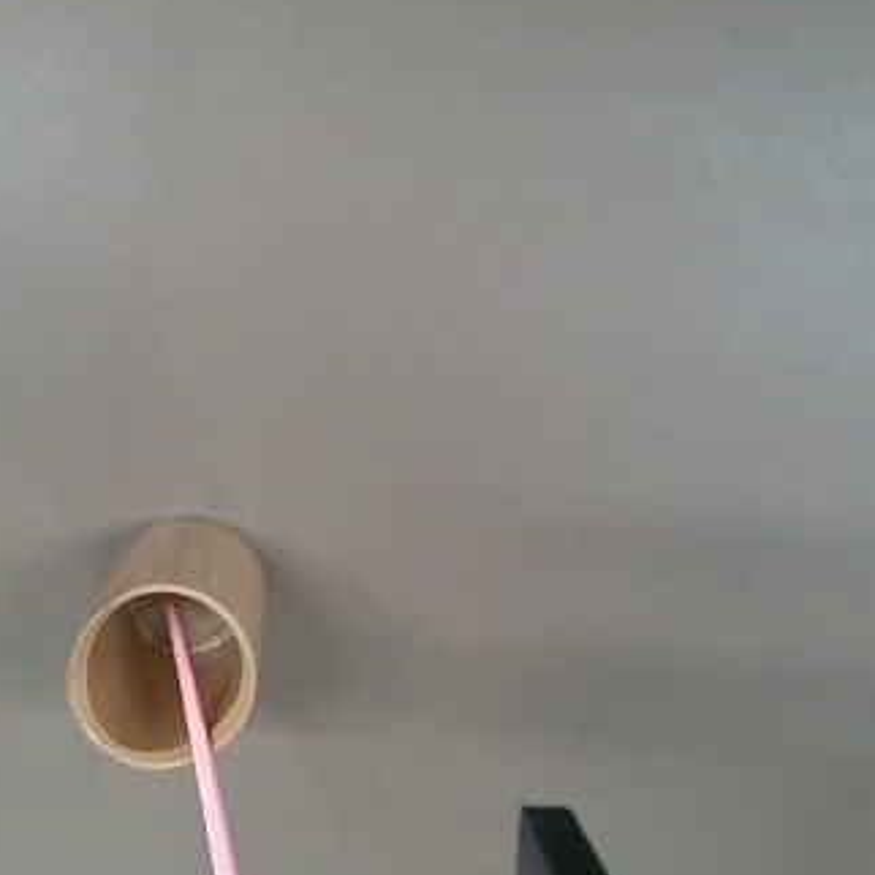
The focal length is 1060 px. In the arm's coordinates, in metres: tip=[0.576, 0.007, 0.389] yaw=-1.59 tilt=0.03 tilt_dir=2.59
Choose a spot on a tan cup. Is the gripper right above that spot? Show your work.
Tan cup: at (194, 561)
Spot straight below the gripper: (272, 454)
Error right in the picture ≈ -0.034 m
Error up in the picture ≈ -0.037 m
Picture right, in the arm's axes = (cos(yaw), sin(yaw)) = (cos(-1.59), sin(-1.59)) = (-0.019, -1.000)
Picture up, in the arm's axes = (-sin(yaw), cos(yaw)) = (1.000, -0.019)
Move = error right × picture right + error up × picture up = -0.034 × (-0.019, -1.000) + (-0.037) × (1.000, -0.019) = (-0.036, 0.035) m
Goal = tip + move = (0.576, 0.007) + (-0.036, 0.035) = (0.540, 0.042) m
Length of the move = √((-0.036)² + 0.035²) = 0.050 m
Lined up (within 0.02 m)? 0.050 ≥ 0.02, so no
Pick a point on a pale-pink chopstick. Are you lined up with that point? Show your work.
Pale-pink chopstick: at (188, 697)
Spot straight below the gripper: (272, 454)
Error right in the picture ≈ -0.034 m
Error up in the picture ≈ -0.087 m
Picture right, in the arm's axes = (cos(yaw), sin(yaw)) = (cos(-1.59), sin(-1.59)) = (-0.019, -1.000)
Picture up, in the arm's axes = (-sin(yaw), cos(yaw)) = (1.000, -0.019)
Move = error right × picture right + error up × picture up = -0.034 × (-0.019, -1.000) + (-0.087) × (1.000, -0.019) = (-0.086, 0.036) m
Goal = tip + move = (0.576, 0.007) + (-0.086, 0.036) = (0.490, 0.043) m
Length of the move = √((-0.086)² + 0.036²) = 0.093 m
Lined up (within 0.02 m)? 0.093 ≥ 0.02, so no
